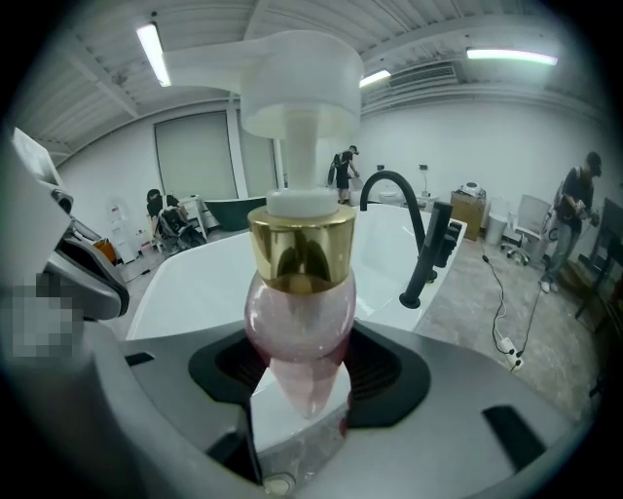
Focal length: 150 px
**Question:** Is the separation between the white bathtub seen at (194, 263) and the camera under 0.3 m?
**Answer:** nope

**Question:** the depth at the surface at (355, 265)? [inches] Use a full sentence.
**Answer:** In camera coordinates, the surface at (355, 265) has a depth of 44.6 in.

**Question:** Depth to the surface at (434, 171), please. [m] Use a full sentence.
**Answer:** The distance from the camera to the surface at (434, 171) is 2.349 m.

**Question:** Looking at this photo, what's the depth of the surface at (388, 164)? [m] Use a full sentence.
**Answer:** Along the camera's viewing axis, the surface at (388, 164) is 3.202 m out.

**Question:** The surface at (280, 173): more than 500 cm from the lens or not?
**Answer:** nope

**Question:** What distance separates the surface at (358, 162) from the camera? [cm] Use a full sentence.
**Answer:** Seen from the camera, the surface at (358, 162) lies at a depth of 396.0 cm.

